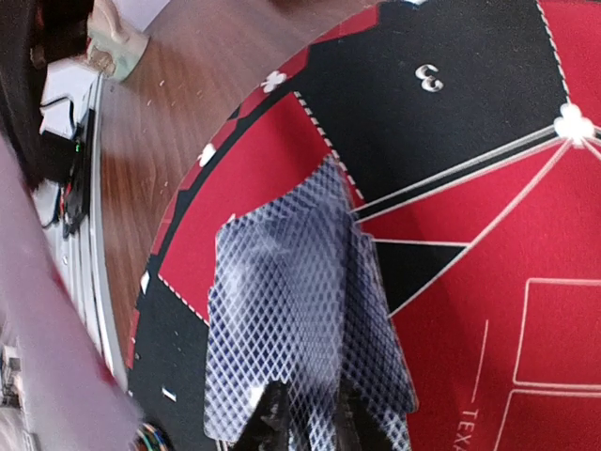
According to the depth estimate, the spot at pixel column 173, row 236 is 19 cm from the camera.
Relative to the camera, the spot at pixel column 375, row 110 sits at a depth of 13 cm.
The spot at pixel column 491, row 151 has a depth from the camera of 10 cm.
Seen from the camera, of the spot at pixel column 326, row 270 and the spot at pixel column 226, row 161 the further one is the spot at pixel column 226, row 161.
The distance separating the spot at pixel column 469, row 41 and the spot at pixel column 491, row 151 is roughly 6 cm.
